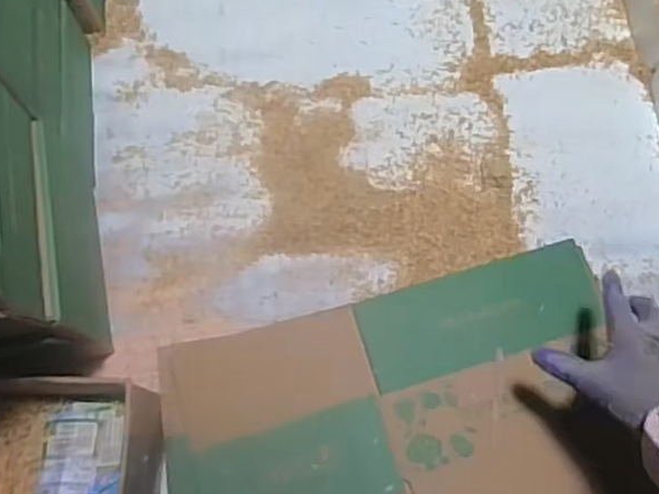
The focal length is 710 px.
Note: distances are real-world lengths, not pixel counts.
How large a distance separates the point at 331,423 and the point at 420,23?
1.676 feet

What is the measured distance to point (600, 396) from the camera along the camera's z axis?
0.529m

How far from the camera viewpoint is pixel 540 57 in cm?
87.4

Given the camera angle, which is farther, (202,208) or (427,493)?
(202,208)

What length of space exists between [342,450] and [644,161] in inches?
19.47

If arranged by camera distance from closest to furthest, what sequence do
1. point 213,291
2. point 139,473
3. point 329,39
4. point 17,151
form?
point 17,151
point 139,473
point 213,291
point 329,39

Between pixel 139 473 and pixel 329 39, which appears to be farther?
pixel 329 39

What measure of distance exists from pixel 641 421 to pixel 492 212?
34.5cm

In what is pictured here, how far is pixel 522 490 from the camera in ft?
2.080

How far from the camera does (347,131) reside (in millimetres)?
833

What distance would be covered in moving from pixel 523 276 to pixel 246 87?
0.401m

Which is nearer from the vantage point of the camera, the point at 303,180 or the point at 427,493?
the point at 427,493

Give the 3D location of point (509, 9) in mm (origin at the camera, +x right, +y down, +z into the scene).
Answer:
(229, -301, 891)

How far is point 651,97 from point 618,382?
46.5cm

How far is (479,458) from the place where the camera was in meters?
0.650

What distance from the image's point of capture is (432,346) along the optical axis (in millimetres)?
681

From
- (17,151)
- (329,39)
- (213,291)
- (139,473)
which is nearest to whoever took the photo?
(17,151)

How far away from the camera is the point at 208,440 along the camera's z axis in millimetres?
679

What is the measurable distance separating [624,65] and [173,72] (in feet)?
1.823

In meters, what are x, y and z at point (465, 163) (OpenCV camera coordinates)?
(0.161, -0.098, 0.825)

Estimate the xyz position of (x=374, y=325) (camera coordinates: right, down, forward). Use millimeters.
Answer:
(45, 77, 689)

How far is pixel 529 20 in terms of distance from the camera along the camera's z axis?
35.01 inches

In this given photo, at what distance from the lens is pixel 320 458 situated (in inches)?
25.94
